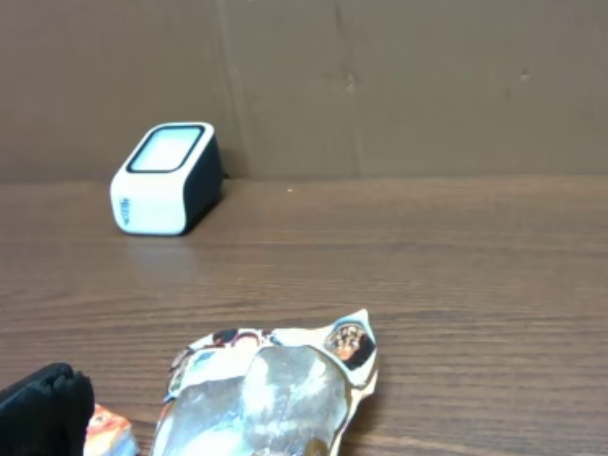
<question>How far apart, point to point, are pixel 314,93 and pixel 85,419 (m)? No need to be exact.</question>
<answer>About 0.56 meters apart.</answer>
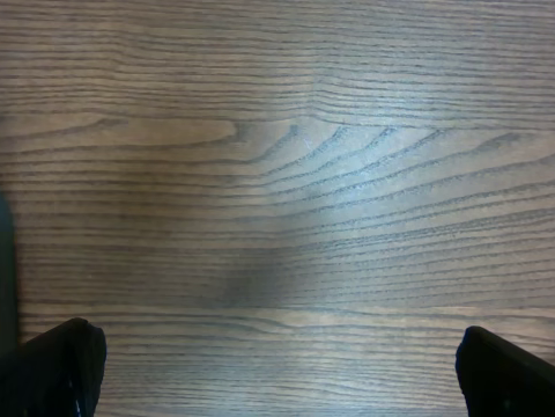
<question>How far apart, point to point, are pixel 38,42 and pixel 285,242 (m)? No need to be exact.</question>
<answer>About 0.20 meters apart.</answer>
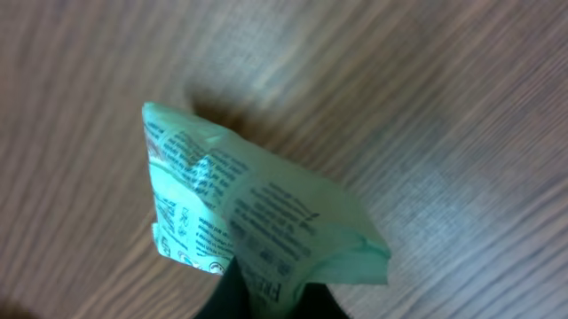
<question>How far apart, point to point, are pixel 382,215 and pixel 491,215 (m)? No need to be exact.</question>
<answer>About 0.06 meters apart.</answer>
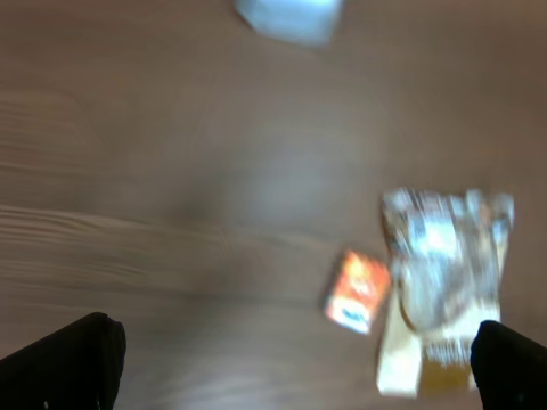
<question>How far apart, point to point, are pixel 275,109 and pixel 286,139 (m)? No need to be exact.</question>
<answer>About 0.04 meters apart.</answer>
